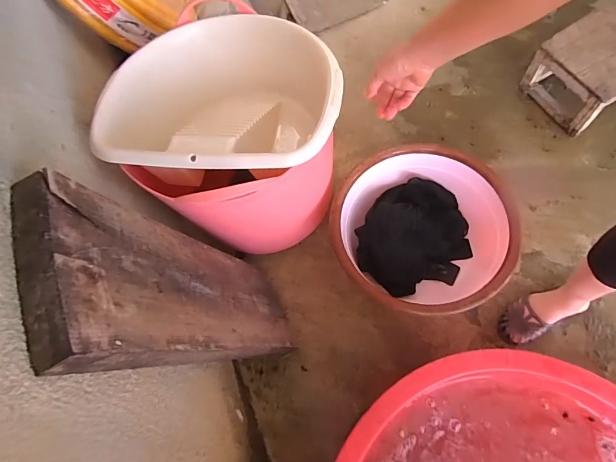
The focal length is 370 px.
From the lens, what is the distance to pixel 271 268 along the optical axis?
3.239ft

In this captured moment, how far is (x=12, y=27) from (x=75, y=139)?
204mm

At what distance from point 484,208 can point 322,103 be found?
17.82 inches

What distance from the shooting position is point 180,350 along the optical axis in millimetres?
533

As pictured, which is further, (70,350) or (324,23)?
(324,23)

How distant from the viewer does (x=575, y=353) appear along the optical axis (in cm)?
79.0

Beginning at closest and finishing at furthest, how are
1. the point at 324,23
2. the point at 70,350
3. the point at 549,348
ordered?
the point at 70,350, the point at 549,348, the point at 324,23

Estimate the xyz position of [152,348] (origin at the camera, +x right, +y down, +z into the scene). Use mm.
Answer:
(-185, 141, 473)

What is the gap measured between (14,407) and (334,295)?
2.111ft

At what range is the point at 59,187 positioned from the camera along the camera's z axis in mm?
471

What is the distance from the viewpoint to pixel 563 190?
0.936m

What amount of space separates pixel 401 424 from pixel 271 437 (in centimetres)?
25.1

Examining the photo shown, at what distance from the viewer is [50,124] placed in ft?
2.096

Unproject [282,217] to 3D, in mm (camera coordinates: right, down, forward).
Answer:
(-62, -36, 953)

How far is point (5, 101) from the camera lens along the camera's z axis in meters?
0.536

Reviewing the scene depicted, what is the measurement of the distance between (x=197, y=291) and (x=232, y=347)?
0.110 meters

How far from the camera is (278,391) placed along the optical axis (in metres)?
0.808

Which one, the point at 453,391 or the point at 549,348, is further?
the point at 549,348

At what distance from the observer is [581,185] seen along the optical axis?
3.052ft

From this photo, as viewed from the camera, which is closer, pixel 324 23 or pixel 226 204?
pixel 226 204

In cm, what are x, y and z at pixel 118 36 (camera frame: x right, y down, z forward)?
(-45.5, -47.2, 91.9)

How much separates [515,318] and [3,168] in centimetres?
94.0

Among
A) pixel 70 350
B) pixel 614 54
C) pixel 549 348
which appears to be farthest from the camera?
pixel 614 54
